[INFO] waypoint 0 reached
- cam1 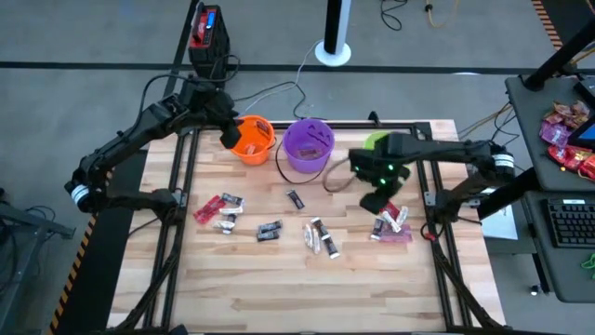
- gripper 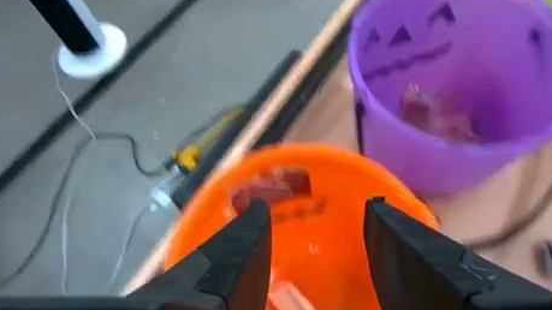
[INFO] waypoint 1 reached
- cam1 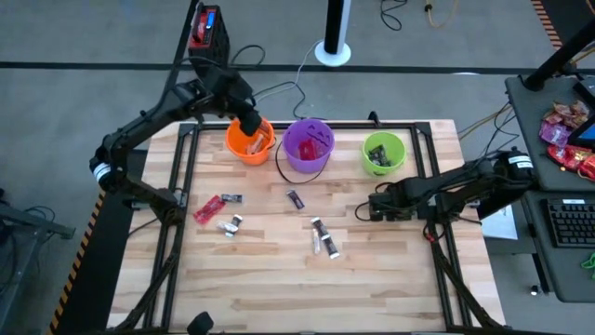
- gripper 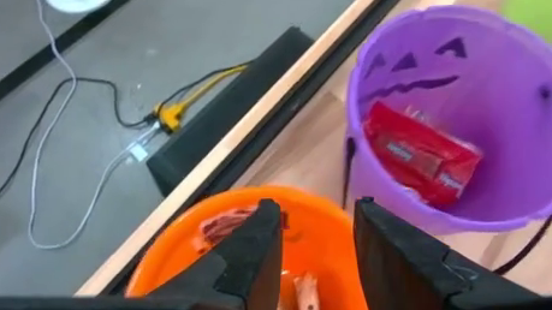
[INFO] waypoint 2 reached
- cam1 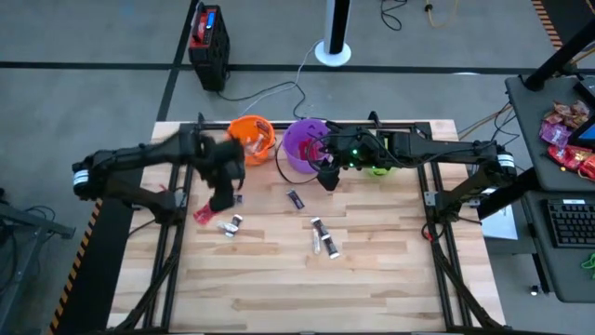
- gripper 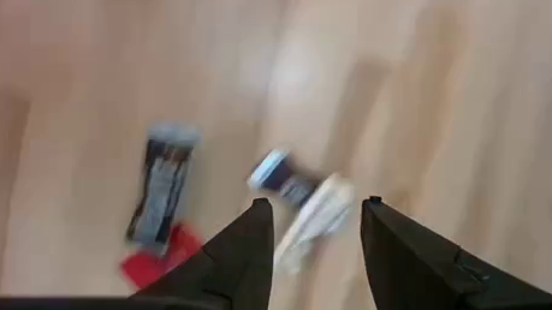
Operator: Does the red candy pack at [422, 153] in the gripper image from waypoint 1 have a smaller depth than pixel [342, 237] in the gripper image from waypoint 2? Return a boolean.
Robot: false
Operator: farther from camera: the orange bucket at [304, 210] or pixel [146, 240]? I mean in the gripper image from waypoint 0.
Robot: pixel [146, 240]
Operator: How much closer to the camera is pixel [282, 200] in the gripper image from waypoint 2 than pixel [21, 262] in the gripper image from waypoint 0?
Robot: 1.02 m
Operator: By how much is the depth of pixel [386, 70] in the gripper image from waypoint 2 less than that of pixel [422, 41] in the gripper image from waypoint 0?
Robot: 0.10 m
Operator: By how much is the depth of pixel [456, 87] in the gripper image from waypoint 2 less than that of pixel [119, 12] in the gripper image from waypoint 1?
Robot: 1.24 m
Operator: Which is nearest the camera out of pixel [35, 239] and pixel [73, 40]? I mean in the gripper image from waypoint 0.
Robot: pixel [35, 239]
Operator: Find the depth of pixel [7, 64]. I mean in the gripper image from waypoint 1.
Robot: 1.47 m
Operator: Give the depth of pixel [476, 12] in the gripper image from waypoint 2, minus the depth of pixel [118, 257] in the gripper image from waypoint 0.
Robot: -0.97 m
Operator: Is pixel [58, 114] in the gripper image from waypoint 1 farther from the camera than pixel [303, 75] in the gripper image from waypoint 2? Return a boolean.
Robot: true
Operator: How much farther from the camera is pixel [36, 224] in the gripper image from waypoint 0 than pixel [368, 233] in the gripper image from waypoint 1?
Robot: 1.28 m
